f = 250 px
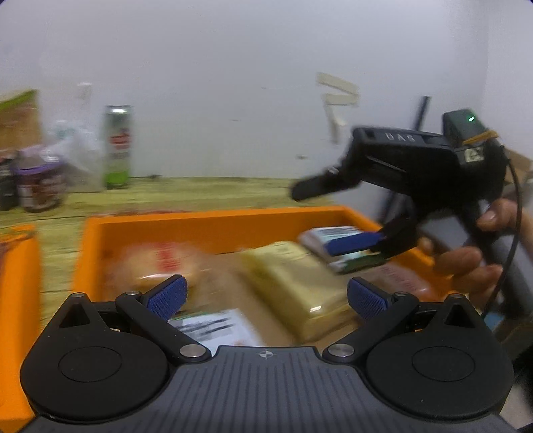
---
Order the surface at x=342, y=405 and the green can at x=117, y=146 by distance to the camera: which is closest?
The surface at x=342, y=405
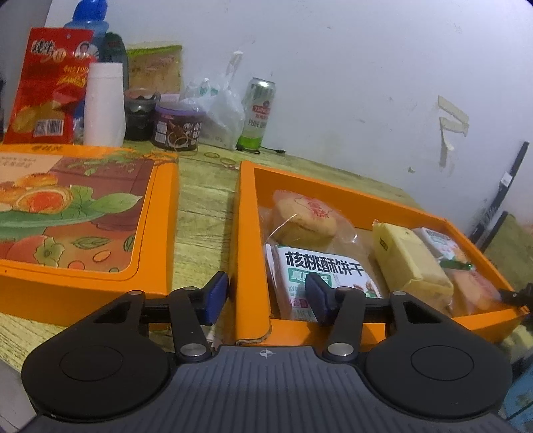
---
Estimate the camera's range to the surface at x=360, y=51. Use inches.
Roughly 19.1 inches
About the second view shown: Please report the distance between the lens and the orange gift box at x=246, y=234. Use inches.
Roughly 6.6 inches
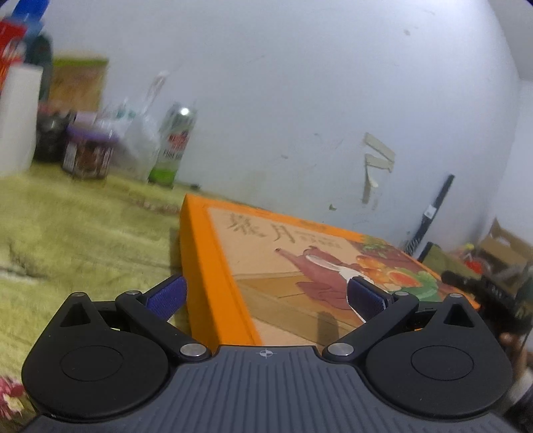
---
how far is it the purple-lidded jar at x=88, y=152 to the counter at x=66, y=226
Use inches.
Roughly 6.6 inches
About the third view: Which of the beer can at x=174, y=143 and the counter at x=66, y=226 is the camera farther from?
The beer can
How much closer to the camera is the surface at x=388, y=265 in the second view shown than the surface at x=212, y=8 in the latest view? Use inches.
6.6 inches
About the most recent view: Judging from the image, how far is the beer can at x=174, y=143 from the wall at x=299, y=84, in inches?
Roughly 13.1 inches
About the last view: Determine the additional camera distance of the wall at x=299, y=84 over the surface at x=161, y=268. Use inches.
Roughly 12.4 inches
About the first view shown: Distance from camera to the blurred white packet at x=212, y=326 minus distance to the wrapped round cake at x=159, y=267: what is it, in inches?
Roughly -1.1 inches
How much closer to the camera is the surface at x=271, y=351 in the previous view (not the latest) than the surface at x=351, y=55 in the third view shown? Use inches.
19.5 inches
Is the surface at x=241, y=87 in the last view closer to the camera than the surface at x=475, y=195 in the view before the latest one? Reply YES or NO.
YES
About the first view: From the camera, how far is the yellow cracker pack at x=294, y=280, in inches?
Roughly 8.4 inches
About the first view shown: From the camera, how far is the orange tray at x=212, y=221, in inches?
Roughly 11.5 inches
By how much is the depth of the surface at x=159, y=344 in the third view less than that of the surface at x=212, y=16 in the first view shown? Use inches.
14.0 inches
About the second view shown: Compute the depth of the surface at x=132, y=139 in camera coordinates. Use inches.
Roughly 16.9 inches
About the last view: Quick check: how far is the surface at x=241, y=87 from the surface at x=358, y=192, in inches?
Roughly 18.6 inches
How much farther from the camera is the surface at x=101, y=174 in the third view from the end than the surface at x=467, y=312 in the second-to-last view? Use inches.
8.2 inches
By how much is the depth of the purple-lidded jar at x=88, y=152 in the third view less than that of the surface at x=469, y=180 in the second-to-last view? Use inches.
14.6 inches
